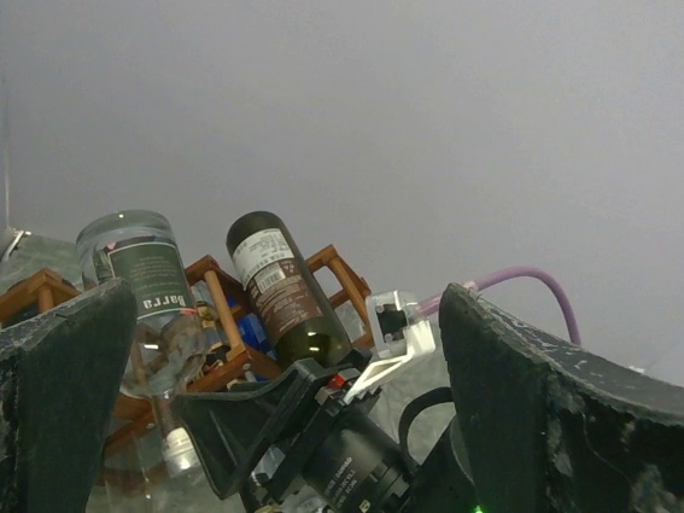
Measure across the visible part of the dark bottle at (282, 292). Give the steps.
True size: about 6.8 cm
Edges: (255, 306), (314, 277)
Size in the image = sqrt((314 - 255)^2 + (306 - 277)^2) = 66 px
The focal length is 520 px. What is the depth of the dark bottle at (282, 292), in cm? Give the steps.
Distance from the camera = focal length * true size / size in the image = 520 * 6.8 / 66 = 53.6 cm
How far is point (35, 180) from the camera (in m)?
0.759
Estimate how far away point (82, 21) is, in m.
0.620
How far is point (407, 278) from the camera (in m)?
0.874
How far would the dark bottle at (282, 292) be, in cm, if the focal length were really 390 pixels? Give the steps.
Distance from the camera = focal length * true size / size in the image = 390 * 6.8 / 66 = 40.2 cm
